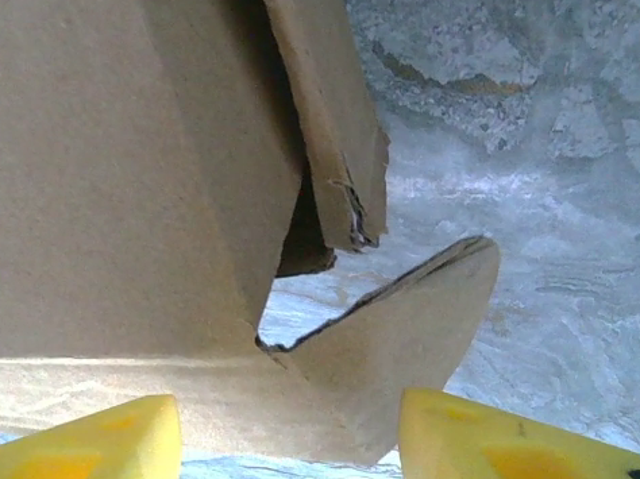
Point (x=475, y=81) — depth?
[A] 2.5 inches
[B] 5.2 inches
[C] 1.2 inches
B

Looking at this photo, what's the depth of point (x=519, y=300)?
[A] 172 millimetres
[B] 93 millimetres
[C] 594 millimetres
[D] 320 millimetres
A

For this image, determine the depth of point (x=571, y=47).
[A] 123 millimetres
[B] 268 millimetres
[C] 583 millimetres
A

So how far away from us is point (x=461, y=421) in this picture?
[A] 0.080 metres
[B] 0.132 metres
A

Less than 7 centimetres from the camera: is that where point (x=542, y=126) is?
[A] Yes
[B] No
B

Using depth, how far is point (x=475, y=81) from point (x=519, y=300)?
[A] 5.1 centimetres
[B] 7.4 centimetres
B

